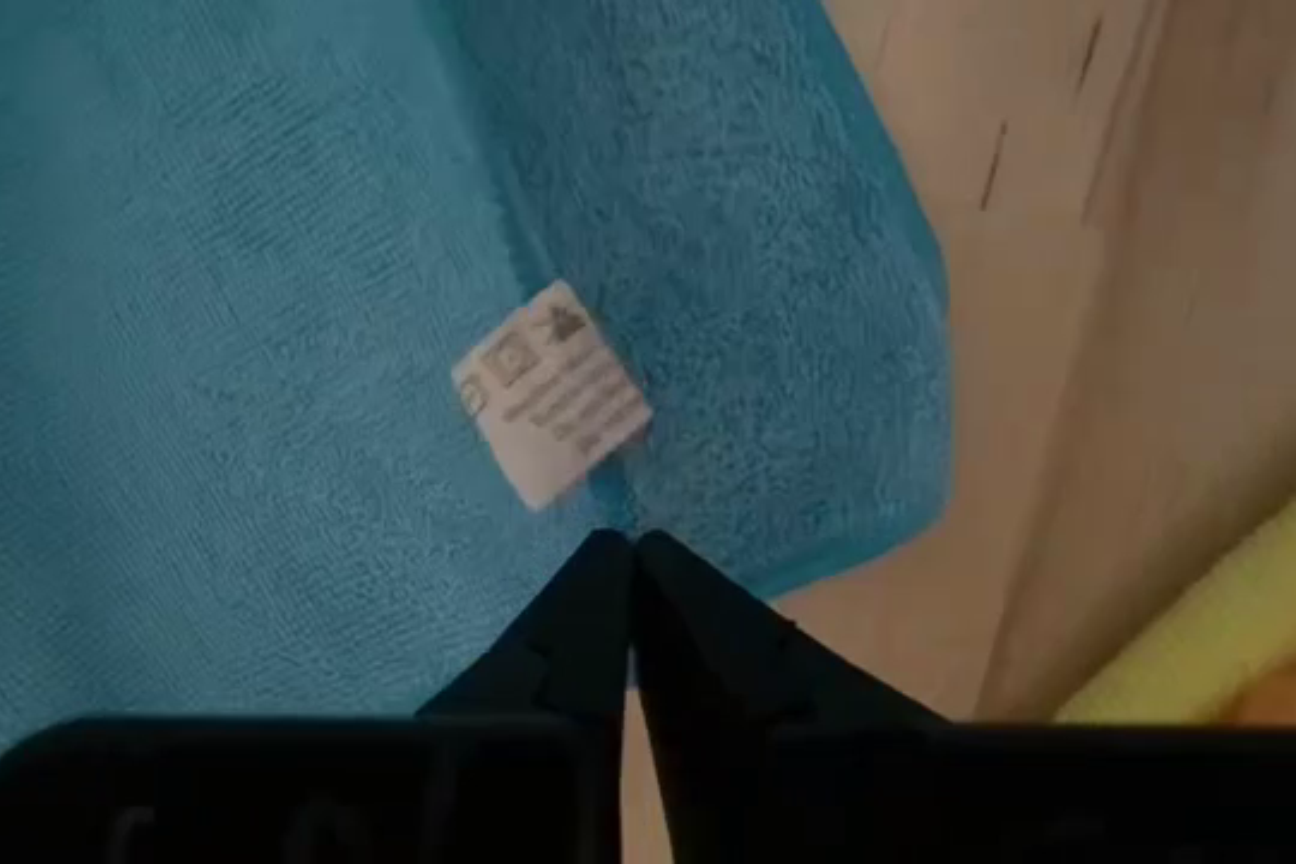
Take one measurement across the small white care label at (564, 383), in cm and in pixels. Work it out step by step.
Actual size ≈ 2.6 cm
Endpoints: (486, 439), (611, 350)
Apparent size = √((611 − 486)² + (439 − 350)²) = 153 px
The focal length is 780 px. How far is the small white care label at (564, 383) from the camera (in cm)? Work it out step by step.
Depth = focal length × actual size / apparent size = 780 × 2.6 / 153 = 13.3 cm
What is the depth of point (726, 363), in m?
0.135
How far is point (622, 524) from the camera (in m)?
0.140
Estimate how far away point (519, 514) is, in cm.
14.1
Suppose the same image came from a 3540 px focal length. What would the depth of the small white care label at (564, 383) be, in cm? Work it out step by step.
Depth = focal length × actual size / apparent size = 3540 × 2.6 / 153 = 60.2 cm
